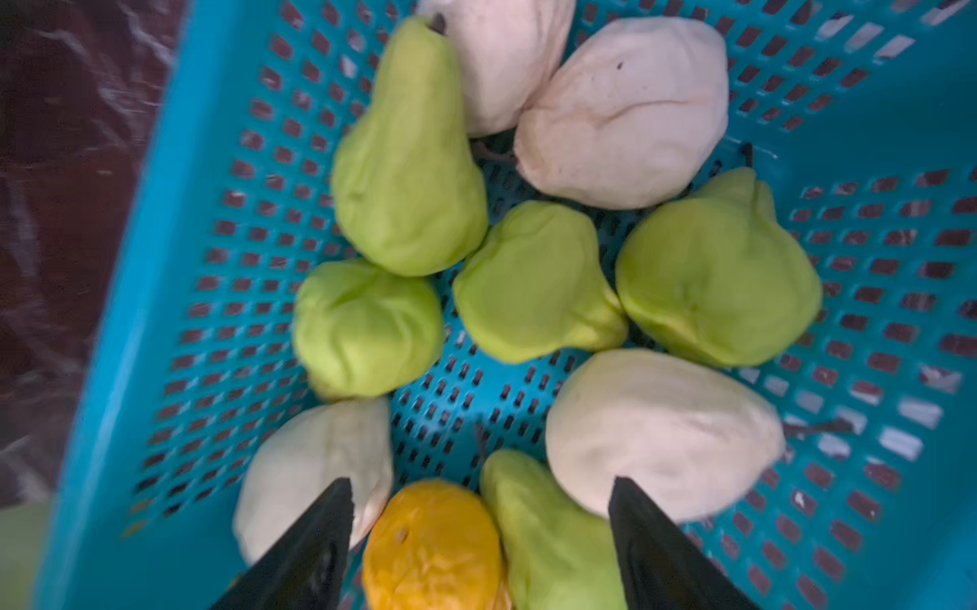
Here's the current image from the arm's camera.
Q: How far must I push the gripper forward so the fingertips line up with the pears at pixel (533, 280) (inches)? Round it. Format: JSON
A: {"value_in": 3}
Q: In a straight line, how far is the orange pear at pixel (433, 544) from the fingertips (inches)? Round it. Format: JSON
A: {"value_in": 4}
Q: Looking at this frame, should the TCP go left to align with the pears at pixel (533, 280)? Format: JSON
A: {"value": false}
